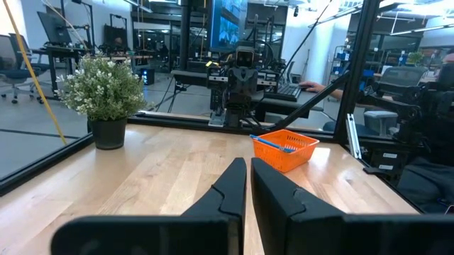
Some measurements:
1. What's the distance from the claw tips to the orange basket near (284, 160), in mm? Digits only.
430
